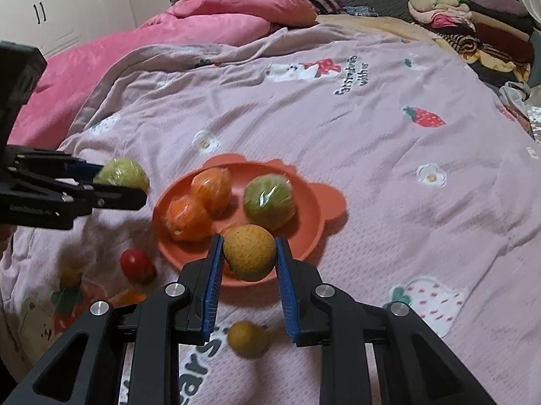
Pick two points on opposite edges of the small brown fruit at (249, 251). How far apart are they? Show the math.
True span ~ 2.8 cm
Edge pixels: (245, 224), (254, 282)
Span in pixels = sqrt((254 - 245)**2 + (282 - 224)**2) = 59 px
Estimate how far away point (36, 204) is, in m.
0.099
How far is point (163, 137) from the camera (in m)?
0.336
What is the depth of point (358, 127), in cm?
29.2
